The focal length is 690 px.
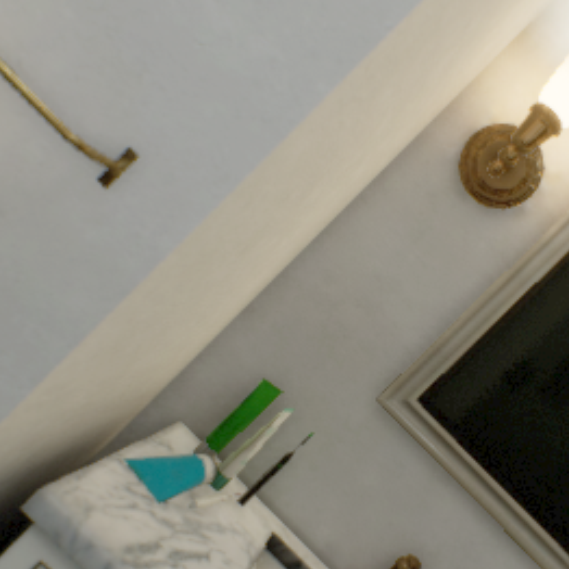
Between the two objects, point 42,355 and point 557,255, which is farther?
point 557,255

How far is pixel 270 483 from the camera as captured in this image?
125 cm

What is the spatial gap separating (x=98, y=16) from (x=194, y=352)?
0.63m

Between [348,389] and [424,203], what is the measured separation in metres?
0.36

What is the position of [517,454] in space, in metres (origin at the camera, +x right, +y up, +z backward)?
(0.42, -0.31, -1.18)

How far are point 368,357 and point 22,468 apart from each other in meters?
0.58

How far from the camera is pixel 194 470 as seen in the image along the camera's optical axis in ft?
3.39

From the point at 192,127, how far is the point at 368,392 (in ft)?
2.18

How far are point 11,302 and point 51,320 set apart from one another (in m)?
0.04

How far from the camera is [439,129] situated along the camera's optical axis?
124 centimetres

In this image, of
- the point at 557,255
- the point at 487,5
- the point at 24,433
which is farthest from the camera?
the point at 557,255

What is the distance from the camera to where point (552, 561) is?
115 cm

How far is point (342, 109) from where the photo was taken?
2.53 feet

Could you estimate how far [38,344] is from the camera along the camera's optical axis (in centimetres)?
73

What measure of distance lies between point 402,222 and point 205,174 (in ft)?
1.97

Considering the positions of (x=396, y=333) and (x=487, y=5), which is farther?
(x=396, y=333)

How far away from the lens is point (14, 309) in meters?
0.73

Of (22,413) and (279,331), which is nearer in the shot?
(22,413)

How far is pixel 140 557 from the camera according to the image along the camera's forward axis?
0.80 metres

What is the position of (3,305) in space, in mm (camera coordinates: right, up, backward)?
(-273, -25, -737)

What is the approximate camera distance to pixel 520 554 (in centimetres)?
117

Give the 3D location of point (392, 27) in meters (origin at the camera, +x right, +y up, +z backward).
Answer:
(0.11, 0.25, -0.69)

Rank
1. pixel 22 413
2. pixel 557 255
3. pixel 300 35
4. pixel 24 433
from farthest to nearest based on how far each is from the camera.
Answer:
1. pixel 557 255
2. pixel 24 433
3. pixel 22 413
4. pixel 300 35
